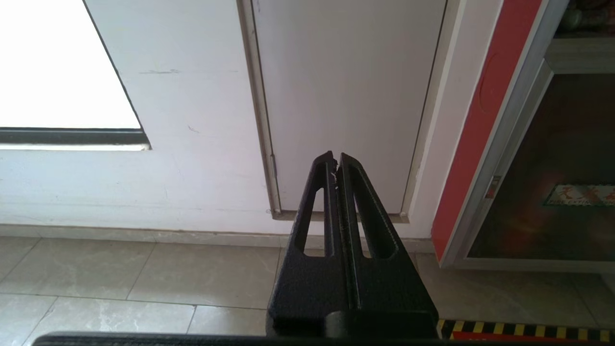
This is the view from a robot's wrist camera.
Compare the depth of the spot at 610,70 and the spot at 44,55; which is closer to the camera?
The spot at 610,70.

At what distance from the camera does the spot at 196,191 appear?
1.26 meters.

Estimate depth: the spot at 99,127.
1.19 meters.

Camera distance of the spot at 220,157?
1.14 meters.

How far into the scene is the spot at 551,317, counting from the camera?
1.12 meters.

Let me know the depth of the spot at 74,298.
1.28 meters.

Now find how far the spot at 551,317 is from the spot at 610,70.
0.91 meters.

